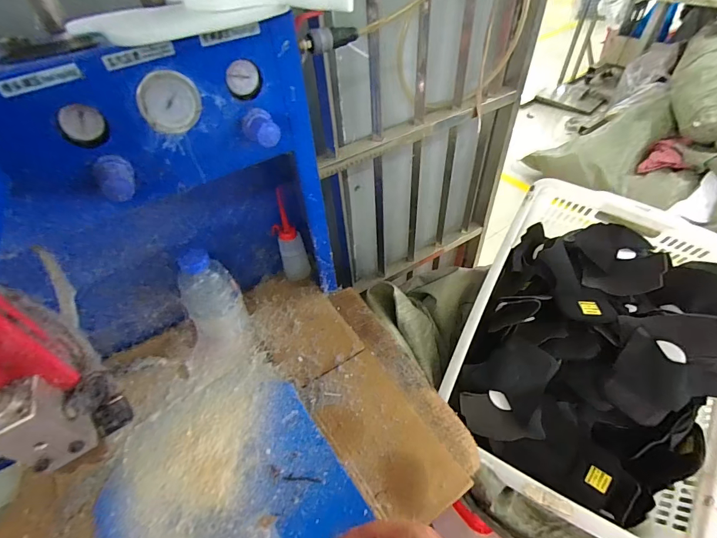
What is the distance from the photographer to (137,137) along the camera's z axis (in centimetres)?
36.4

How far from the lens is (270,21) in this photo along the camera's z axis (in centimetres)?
37.0

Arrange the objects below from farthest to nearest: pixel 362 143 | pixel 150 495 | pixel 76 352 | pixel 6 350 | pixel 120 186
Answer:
pixel 362 143 → pixel 150 495 → pixel 120 186 → pixel 76 352 → pixel 6 350

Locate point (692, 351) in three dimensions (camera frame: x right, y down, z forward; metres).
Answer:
(0.514, 0.128, 0.564)

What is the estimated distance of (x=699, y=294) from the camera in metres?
0.648

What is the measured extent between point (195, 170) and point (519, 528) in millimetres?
706

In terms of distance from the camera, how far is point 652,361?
0.586 meters

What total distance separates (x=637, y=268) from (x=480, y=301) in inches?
11.39

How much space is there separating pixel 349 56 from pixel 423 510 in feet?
2.233

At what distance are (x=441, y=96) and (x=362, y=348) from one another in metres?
0.553

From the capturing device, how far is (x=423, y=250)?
3.395 feet

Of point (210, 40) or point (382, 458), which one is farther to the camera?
point (382, 458)

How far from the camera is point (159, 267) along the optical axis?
0.564 metres

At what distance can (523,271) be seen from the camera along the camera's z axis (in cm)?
75.1

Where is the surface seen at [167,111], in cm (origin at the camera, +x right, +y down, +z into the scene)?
(-19.4, -15.9, 35.7)

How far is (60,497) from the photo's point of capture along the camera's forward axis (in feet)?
1.501

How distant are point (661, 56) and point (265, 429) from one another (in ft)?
7.830

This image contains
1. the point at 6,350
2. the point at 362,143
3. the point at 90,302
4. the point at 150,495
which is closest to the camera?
the point at 6,350

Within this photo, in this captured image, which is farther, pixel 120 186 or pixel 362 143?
pixel 362 143

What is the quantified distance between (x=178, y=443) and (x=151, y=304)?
23.8cm

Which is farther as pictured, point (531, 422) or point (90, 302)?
point (531, 422)

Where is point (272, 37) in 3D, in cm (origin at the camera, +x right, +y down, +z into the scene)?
(-9.2, -24.5, 37.9)

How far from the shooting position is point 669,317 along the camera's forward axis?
0.585m
